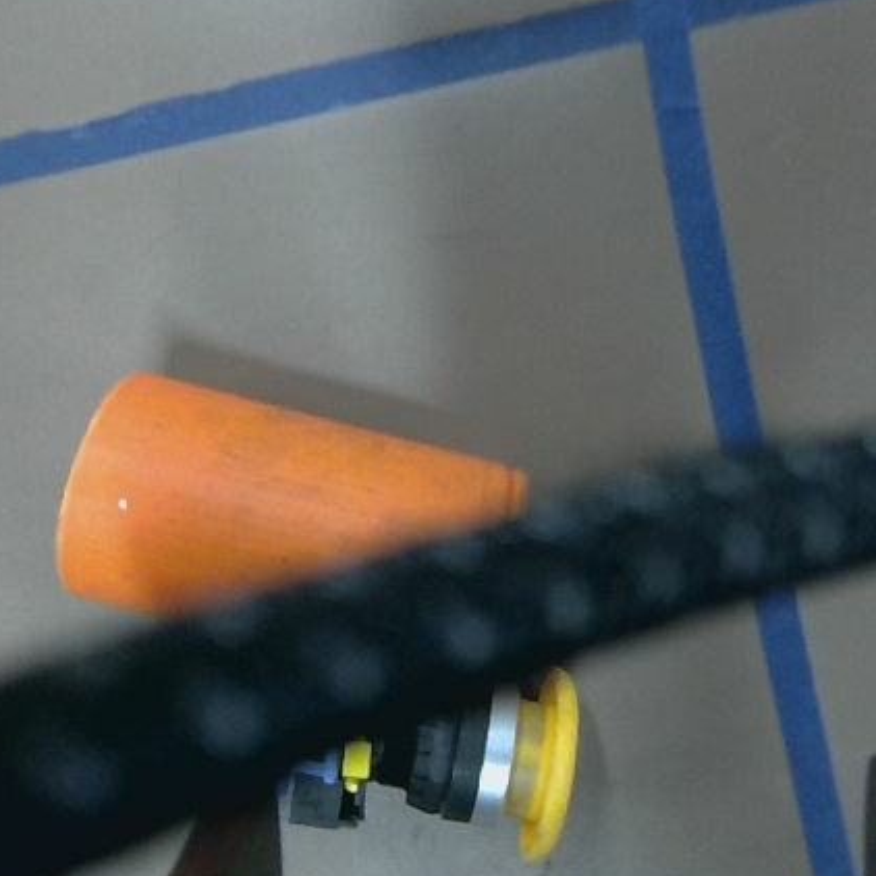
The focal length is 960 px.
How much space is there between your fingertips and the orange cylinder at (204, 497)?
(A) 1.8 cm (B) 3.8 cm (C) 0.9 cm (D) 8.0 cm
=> D
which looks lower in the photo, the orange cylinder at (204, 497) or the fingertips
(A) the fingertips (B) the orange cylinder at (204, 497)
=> A
